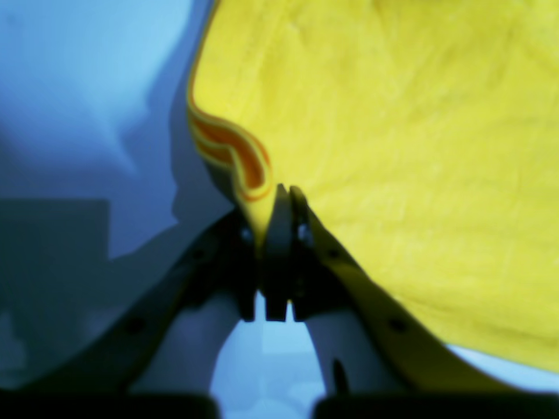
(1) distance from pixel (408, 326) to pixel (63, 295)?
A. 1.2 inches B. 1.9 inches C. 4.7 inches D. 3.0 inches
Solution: C. 4.7 inches
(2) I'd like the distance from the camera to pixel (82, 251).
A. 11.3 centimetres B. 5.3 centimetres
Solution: A. 11.3 centimetres
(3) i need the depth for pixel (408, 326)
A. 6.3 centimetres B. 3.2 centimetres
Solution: A. 6.3 centimetres
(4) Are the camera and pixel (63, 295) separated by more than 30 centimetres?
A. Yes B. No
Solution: B. No
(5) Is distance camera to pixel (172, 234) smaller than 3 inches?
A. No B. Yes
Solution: A. No
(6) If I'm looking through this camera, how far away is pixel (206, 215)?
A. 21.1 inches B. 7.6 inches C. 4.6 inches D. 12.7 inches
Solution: C. 4.6 inches
